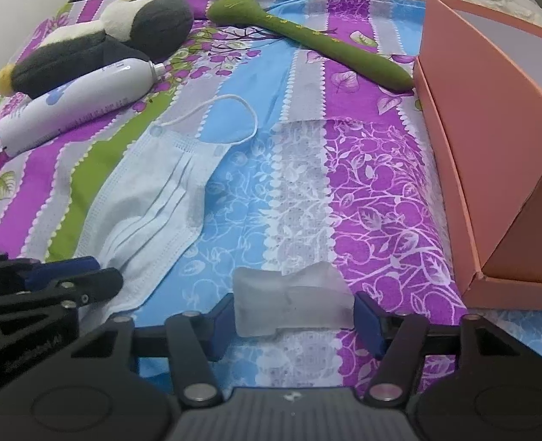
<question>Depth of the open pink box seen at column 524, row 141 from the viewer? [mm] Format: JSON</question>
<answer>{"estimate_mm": 96}</answer>
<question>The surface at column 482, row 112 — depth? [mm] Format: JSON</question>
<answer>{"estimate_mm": 138}</answer>
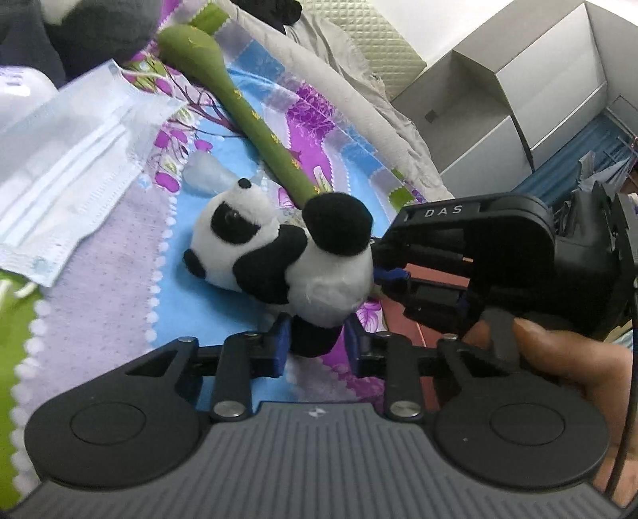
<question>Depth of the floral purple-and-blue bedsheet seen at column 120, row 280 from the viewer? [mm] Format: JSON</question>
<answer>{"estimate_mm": 122}</answer>
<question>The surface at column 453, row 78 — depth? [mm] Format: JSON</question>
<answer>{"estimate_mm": 1737}</answer>
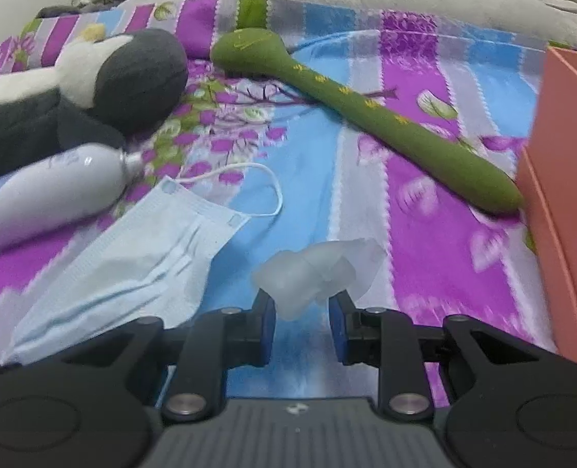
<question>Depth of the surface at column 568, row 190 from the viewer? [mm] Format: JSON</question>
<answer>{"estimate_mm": 173}</answer>
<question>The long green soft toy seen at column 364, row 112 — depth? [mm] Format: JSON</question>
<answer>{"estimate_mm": 323}</answer>
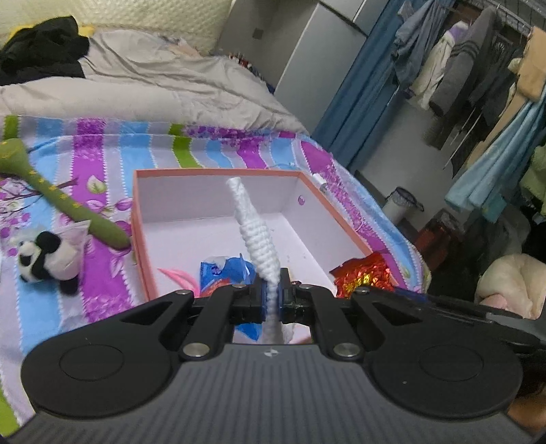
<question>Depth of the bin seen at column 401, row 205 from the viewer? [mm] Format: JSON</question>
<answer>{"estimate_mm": 1936}</answer>
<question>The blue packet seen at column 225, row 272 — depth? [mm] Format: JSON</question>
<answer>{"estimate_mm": 370}</answer>
